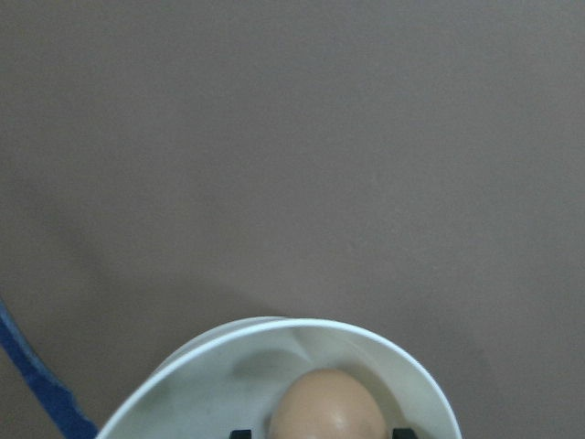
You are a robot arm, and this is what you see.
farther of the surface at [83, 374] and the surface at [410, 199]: the surface at [410, 199]
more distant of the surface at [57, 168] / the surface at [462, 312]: the surface at [462, 312]
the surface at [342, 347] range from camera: 0.18 m
